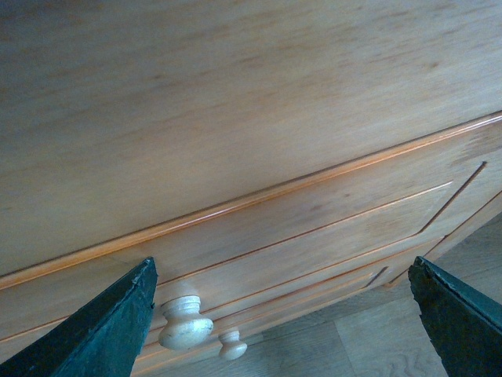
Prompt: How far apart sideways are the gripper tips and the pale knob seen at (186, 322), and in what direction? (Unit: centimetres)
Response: left: 3.4

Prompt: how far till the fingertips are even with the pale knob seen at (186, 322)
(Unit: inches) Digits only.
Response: 0.3

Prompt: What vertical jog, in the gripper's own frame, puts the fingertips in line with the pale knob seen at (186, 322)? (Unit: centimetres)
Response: down: 3.9

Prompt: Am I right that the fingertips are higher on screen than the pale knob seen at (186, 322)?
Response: yes

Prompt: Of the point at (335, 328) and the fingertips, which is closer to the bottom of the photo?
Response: the point at (335, 328)

